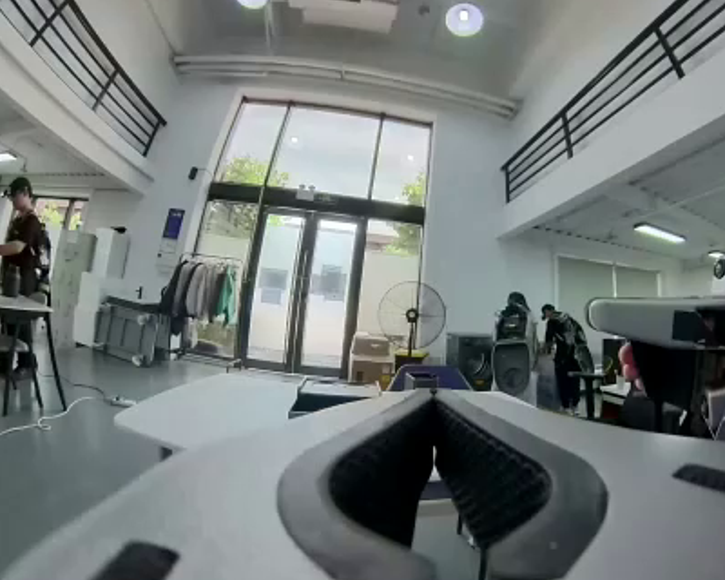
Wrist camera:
> Which is further off, the point at column 299, row 64 or the box at column 336, row 396?
the point at column 299, row 64
> Camera distance of the point at column 542, row 354? (in feet) Round it.
approximately 12 ft
> For this image, determine the depth of the point at column 577, row 86. (in feet) Round it.
approximately 7 ft
